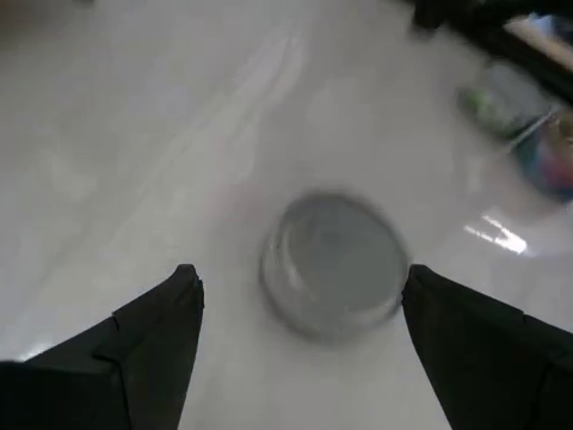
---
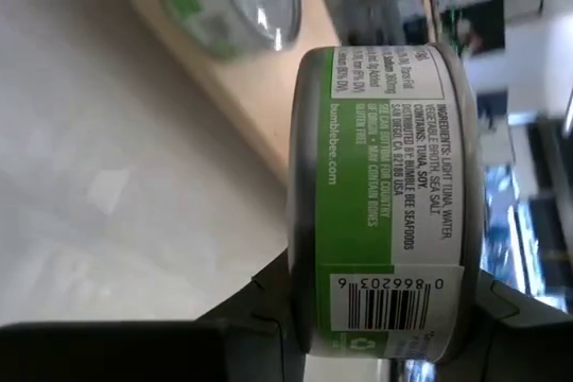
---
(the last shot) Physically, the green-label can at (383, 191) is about 7.2 cm in length.
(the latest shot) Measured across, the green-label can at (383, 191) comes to 3.7 cm.
